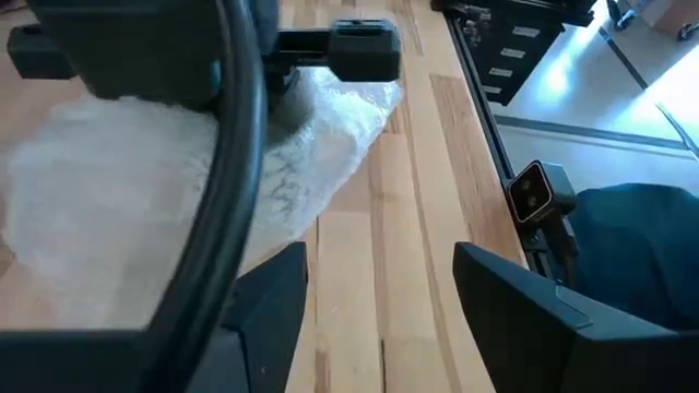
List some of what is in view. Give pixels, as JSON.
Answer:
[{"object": "wrap", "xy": [120, 207]}]

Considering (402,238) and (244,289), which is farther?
(402,238)

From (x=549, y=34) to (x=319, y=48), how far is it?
60.9 centimetres

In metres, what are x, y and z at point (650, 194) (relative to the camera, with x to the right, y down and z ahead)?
(0.426, -0.006, 0.499)

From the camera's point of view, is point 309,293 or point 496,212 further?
point 496,212

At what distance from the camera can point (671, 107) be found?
2.173 metres

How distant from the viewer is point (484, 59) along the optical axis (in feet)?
2.169

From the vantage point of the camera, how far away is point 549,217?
30.0 cm

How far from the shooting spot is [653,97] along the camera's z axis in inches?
87.35

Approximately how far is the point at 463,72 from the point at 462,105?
71 millimetres

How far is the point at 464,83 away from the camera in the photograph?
1.479ft

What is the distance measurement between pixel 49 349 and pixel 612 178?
206.2cm

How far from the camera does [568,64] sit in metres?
2.275

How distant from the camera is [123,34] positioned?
0.110 m

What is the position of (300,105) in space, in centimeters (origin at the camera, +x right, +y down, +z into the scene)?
(-2.9, -5.4, 20.1)

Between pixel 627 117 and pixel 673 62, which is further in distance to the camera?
pixel 673 62

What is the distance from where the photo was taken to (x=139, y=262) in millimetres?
247

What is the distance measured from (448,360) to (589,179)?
1.733m
